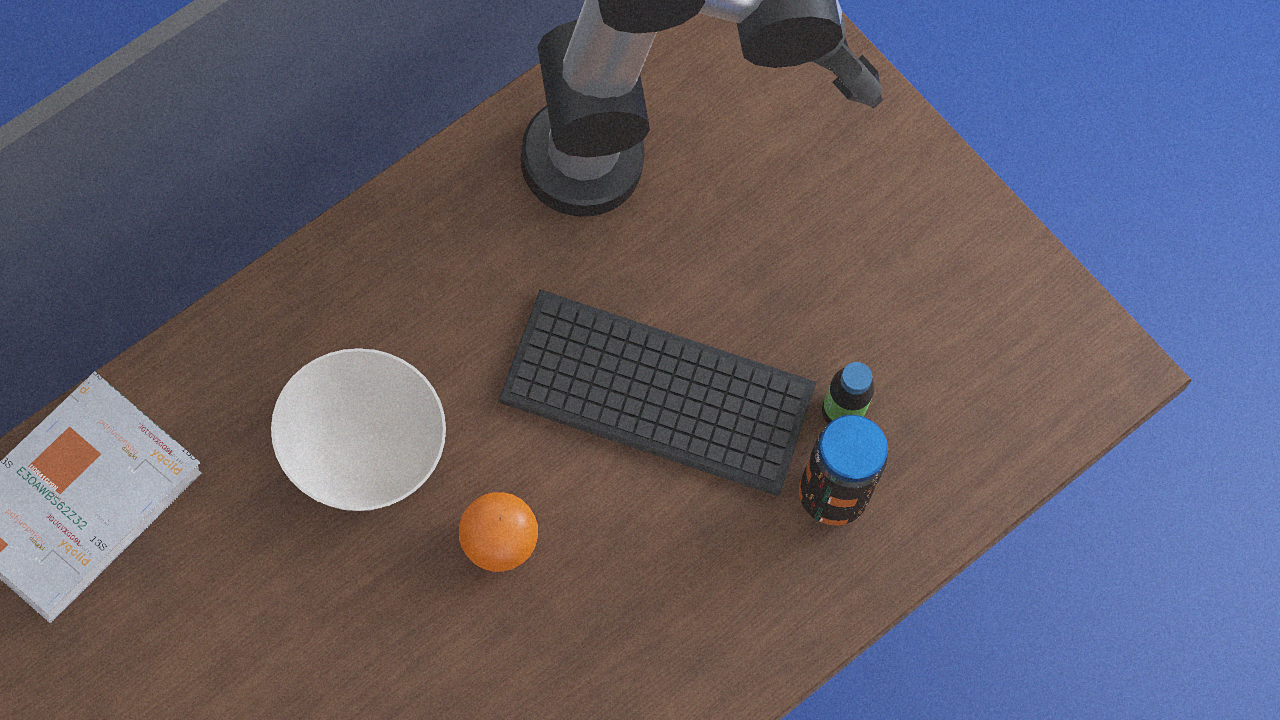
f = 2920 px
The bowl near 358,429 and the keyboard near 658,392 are 0.31 m apart.
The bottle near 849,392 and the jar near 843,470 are 0.12 m apart.
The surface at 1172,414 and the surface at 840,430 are 1.26 m apart.
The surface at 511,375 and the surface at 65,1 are 1.39 m apart.
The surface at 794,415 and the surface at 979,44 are 1.35 m apart.
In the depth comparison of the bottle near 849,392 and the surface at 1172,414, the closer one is the bottle near 849,392.
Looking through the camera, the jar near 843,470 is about 2.83 m away.
